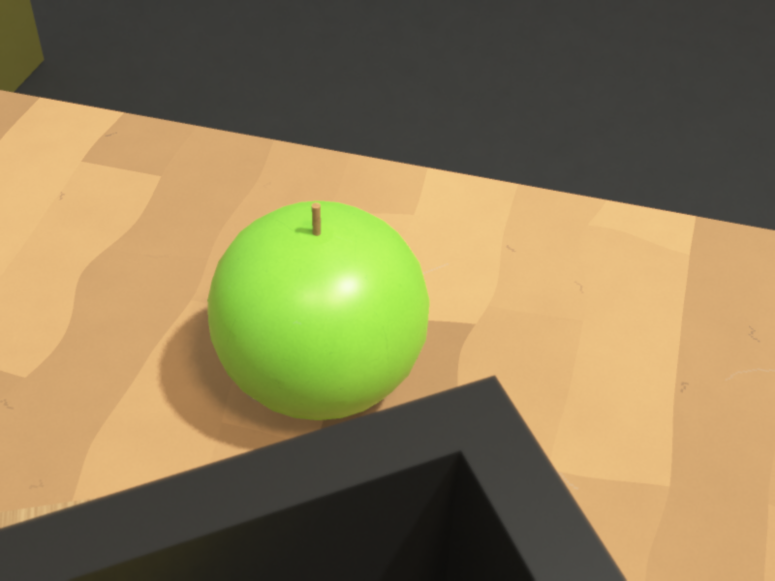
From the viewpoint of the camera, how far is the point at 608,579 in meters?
0.155

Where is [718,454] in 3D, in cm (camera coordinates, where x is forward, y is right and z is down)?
(32.2, 10.1, 5.0)

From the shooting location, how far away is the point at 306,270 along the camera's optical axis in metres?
0.289

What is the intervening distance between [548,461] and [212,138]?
293 mm

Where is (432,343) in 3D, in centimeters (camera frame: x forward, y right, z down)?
(35.2, 1.5, 1.8)

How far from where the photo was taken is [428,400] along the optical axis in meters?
0.178

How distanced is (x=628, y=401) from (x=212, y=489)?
0.659 ft

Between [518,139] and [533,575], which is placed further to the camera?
[518,139]

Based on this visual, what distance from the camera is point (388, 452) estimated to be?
170mm

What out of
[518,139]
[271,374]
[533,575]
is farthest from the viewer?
[518,139]

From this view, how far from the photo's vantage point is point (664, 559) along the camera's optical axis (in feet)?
0.968

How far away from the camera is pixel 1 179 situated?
16.10 inches

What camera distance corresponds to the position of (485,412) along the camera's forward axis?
0.176 metres

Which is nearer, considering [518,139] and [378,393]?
[378,393]

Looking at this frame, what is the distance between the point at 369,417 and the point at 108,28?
161.7 centimetres

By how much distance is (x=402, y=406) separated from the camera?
177 mm

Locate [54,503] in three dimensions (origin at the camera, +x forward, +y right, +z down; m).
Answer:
(0.304, -0.096, 0.061)

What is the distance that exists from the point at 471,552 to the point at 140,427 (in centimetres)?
17.0

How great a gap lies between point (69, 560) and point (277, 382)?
5.57 inches

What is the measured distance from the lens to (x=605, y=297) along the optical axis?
1.213 feet

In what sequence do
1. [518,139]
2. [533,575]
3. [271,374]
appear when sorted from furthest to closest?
[518,139] → [271,374] → [533,575]

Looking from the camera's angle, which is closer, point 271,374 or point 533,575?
point 533,575

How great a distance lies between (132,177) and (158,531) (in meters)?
0.273
